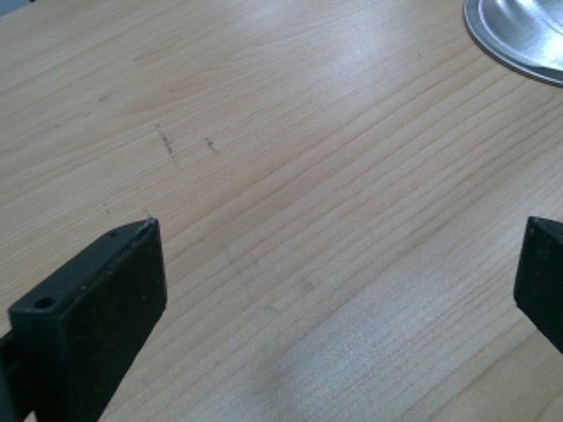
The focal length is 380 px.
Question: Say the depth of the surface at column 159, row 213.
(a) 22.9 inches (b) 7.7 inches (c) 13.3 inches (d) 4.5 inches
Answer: (b)

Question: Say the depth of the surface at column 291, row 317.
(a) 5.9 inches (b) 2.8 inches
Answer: (a)

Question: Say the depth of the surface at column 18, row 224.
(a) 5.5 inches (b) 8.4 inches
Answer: (b)

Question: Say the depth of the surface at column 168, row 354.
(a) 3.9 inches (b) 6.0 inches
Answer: (b)

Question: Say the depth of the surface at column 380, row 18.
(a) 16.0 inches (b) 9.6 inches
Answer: (b)

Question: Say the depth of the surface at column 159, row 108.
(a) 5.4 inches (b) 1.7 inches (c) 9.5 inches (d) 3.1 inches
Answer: (c)

